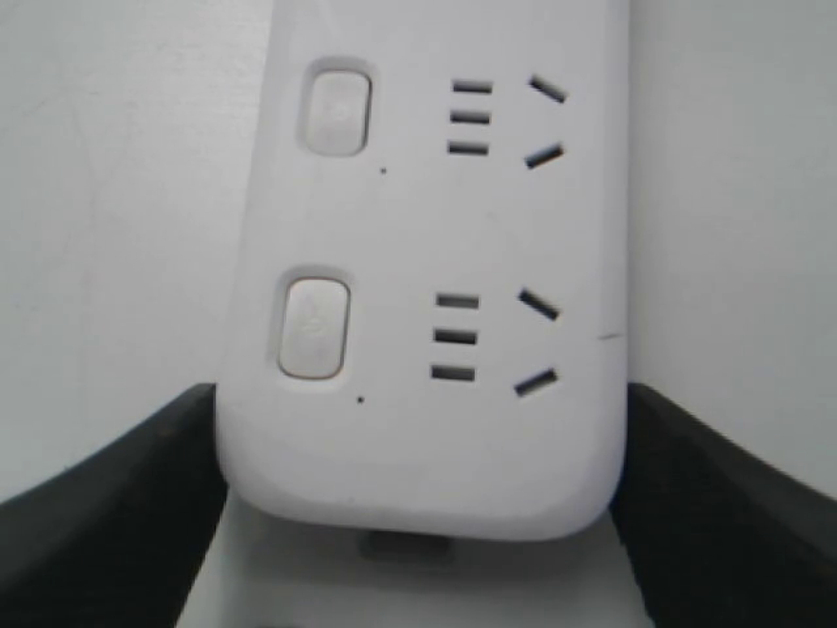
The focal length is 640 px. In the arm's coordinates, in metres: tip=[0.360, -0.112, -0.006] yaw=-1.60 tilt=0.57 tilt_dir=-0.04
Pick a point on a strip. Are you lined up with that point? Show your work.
Strip: at (419, 236)
Going straight down, the gripper lands at: (425, 456)
Error right in the picture ~ -0.001 m
Error up in the picture ~ 0.038 m
Picture right, in the arm's axes = (cos(yaw), sin(yaw)) = (cos(-1.60), sin(-1.60)) = (-0.029, -1.000)
Picture up, in the arm's axes = (-sin(yaw), cos(yaw)) = (1.000, -0.029)
Move = error right * picture right + error up * picture up = -0.001 * (-0.029, -1.000) + 0.038 * (1.000, -0.029) = (0.038, 0.000) m
Goal = tip + move = (0.360, -0.112) + (0.038, 0.000) = (0.398, -0.112) m
Length of the move = sqrt(0.038**2 + 0.000**2) = 0.038 m
Lined up (within 0.02 m)? 0.038 >= 0.02, so no
